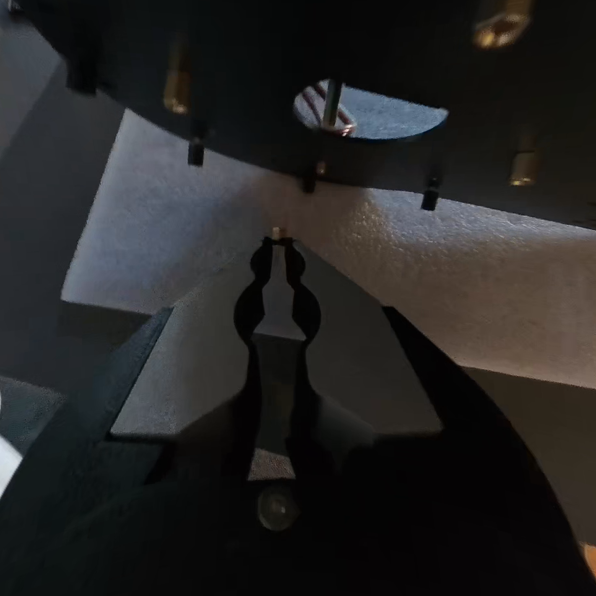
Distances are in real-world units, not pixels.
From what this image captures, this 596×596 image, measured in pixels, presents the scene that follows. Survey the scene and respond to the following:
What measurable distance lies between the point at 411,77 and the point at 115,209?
13.3 cm

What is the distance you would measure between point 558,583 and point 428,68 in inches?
3.37

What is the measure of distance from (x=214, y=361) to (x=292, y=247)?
0.06 m

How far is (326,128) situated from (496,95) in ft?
0.16

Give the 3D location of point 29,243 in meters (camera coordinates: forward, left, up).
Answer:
(0.140, 0.117, 0.025)

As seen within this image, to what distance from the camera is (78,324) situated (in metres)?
0.14

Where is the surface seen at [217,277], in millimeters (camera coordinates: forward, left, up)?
(108, 27, 7)

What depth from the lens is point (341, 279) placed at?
0.354 feet

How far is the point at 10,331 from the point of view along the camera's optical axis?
0.13 metres

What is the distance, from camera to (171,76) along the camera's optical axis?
76 mm

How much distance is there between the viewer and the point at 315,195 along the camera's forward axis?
0.535 ft

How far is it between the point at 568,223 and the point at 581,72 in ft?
0.45

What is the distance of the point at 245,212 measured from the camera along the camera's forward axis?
0.511ft

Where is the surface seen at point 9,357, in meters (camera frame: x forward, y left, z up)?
(0.132, 0.116, -0.023)

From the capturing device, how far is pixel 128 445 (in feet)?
0.21

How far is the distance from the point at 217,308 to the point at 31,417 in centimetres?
12.8

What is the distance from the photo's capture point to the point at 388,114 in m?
0.18

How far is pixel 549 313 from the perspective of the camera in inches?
6.71
